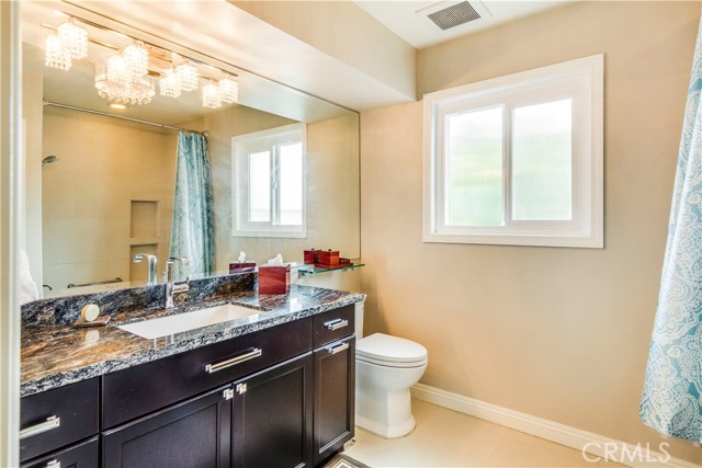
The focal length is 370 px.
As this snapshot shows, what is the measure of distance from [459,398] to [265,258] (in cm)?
160

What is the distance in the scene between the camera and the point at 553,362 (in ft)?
7.06

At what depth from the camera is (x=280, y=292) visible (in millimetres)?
2029

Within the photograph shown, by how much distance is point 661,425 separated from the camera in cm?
155

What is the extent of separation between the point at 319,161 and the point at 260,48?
3.22ft

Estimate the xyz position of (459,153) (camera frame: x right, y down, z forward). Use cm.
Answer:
(75, -56, 254)

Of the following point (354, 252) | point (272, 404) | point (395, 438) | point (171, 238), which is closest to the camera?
point (272, 404)

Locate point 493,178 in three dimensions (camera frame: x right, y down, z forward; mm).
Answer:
(934, -368, 2402)

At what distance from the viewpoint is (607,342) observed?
1990 millimetres

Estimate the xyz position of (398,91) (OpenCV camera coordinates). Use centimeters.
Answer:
(32, -95, 244)

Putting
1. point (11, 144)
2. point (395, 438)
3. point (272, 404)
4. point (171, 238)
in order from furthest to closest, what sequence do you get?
point (395, 438) > point (171, 238) > point (272, 404) > point (11, 144)

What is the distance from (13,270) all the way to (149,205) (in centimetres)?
132

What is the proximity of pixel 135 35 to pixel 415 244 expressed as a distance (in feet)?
6.55

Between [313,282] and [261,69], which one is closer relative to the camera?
[261,69]

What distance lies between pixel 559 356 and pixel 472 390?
605mm

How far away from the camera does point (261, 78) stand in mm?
2084

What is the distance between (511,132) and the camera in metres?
2.31

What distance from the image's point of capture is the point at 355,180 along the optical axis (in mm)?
2885

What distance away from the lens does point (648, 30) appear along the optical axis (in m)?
1.85

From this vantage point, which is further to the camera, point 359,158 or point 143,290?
point 359,158

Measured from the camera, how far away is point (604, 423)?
200 cm

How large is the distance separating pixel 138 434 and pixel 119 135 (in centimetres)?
126
